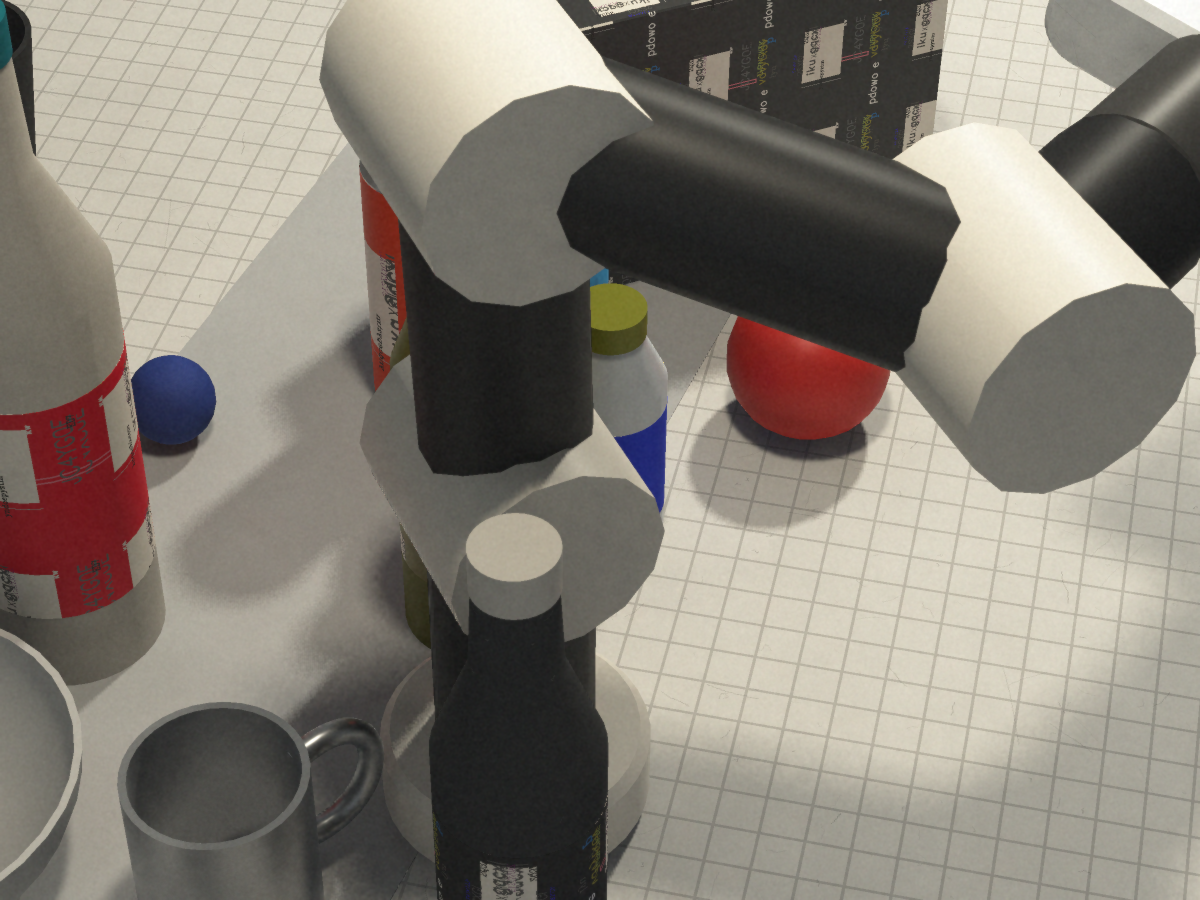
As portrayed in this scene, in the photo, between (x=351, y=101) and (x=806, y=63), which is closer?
(x=351, y=101)

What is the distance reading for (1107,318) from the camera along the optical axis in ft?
2.561

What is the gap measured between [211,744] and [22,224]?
20.3 cm

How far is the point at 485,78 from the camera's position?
78.2 centimetres

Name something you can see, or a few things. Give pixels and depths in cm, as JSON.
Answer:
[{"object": "mug", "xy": [233, 796], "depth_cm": 100.6}, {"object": "bottle", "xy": [518, 736], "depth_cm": 85.4}]

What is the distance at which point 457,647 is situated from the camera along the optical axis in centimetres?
96.3

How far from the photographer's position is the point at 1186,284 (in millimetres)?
1283

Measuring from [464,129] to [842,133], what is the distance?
1.719ft

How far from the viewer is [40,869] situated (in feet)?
3.179

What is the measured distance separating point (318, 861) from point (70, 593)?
160 millimetres

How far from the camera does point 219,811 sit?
1.011 metres

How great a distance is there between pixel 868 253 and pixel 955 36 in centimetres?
66.8

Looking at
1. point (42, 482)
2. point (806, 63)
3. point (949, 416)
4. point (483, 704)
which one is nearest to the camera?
point (949, 416)

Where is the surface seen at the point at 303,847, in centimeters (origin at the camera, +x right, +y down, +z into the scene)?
(-10.7, 14.3, 95.6)

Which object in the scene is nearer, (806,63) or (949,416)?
(949,416)

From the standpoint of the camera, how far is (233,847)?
36.44 inches

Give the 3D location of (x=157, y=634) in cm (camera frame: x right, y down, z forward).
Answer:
(-18.4, 7.7, 110.7)

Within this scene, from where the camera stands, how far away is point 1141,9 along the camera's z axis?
0.904 m
